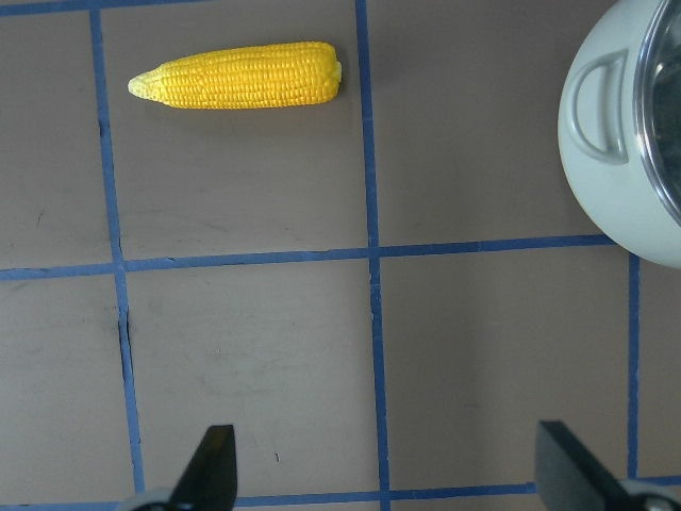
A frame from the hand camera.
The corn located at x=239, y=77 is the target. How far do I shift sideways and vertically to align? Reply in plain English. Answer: Aligning the claw with the corn located at x=239, y=77 in the gripper's own frame takes 0.098 m left and 0.179 m up.
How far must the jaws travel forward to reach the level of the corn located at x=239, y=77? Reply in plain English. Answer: The axial distance from the jaws to the corn located at x=239, y=77 is 0.264 m.
